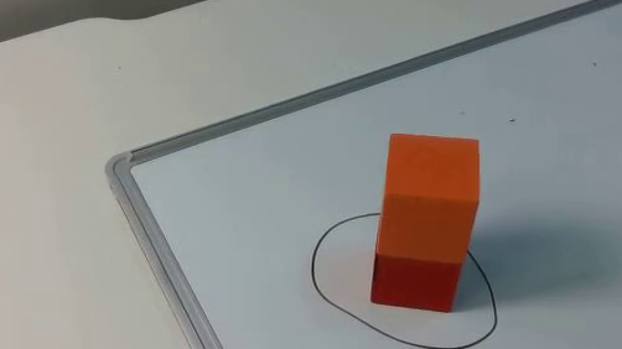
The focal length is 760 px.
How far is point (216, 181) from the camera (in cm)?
56.4
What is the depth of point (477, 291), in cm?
48.0
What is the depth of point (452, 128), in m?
0.59
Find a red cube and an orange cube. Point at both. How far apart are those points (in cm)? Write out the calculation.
Red cube: pixel (418, 280), depth ≈ 45.1 cm
Orange cube: pixel (430, 197), depth ≈ 39.9 cm
Difference across the image ≈ 4.5 cm
Depth difference = 45.1 − 39.9 = 5.2 cm
Total distance = √(difference across the image² + depth difference²) = √(4.5² + 5.2²) = 6.9 cm
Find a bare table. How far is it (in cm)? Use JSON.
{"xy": [10, 303], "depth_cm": 50.1}
